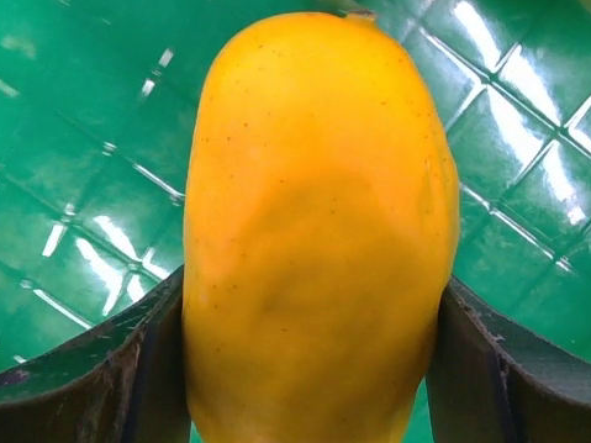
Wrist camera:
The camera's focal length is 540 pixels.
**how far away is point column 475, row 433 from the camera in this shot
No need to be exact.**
Somewhere near 89 millimeters.

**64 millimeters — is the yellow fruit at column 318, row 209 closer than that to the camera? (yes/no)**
no

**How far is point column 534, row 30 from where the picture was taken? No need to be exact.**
I'd estimate 138 millimeters.

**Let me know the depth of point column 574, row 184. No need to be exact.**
Estimated at 149 millimeters.

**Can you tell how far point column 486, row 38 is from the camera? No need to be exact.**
Somewhere near 140 millimeters.

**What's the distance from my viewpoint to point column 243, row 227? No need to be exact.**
That's 97 millimeters.

